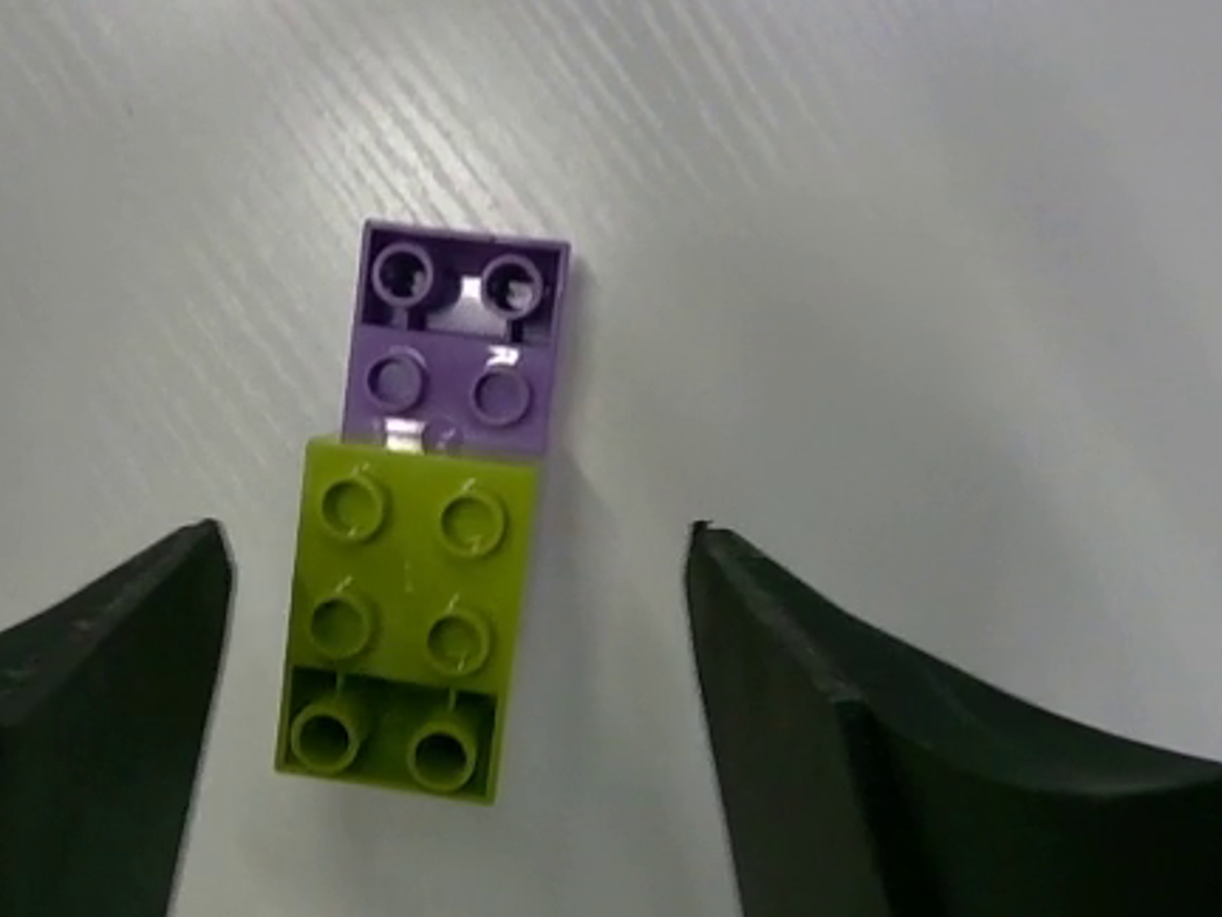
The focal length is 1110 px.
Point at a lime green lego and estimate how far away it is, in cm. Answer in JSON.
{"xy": [411, 564], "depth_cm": 15.5}
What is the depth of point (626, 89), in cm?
18.0
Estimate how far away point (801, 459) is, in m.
0.183
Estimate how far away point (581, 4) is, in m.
0.179
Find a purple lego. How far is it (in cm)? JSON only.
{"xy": [459, 309], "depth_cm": 17.4}
